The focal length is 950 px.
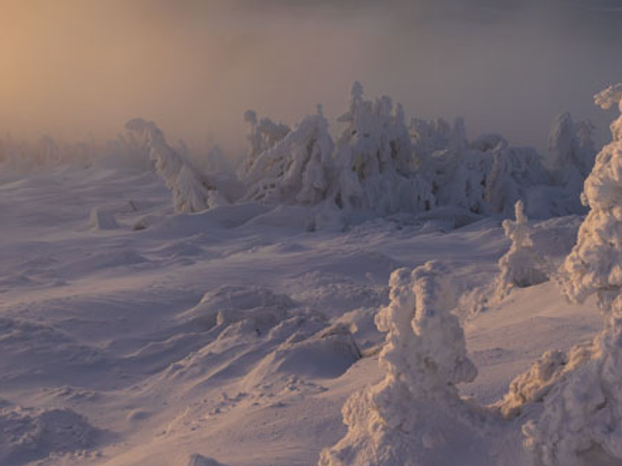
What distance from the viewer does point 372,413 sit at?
25.0 feet

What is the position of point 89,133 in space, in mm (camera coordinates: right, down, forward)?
(-10911, -4918, 45890)

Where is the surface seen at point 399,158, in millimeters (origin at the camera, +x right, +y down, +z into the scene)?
(2639, -2261, 28473)

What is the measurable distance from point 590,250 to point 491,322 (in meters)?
7.34

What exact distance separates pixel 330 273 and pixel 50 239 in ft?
28.1

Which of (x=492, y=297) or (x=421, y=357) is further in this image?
(x=492, y=297)

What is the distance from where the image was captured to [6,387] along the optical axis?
42.4ft

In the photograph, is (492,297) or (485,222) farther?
(485,222)

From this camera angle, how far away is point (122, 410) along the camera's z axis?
12213mm

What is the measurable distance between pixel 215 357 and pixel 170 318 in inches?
99.9

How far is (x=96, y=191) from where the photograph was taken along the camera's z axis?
32.1m

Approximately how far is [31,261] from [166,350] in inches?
311

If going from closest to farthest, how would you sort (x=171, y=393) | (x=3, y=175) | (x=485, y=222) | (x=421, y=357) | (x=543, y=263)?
(x=421, y=357), (x=171, y=393), (x=543, y=263), (x=485, y=222), (x=3, y=175)

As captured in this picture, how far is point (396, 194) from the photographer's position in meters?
27.4

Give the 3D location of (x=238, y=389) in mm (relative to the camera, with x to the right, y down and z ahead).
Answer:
(-953, 1996, 12434)

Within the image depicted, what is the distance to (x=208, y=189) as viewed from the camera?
28.3 metres

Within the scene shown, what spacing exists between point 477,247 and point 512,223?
5814 millimetres

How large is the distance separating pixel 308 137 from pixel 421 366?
20.4m

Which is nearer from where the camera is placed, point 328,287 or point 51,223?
point 328,287

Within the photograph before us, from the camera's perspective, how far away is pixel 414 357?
24.4 feet

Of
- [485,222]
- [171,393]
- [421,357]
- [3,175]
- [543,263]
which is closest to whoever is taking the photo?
[421,357]

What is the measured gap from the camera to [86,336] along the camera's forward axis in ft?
50.0

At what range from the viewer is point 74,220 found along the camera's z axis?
90.3ft
